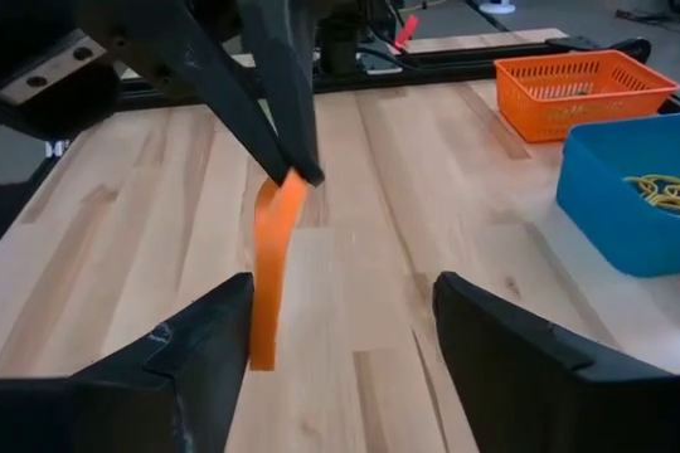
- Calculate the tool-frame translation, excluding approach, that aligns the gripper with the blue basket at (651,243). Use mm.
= 225 right / 57 down
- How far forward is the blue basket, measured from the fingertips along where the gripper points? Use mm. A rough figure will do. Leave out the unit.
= 163
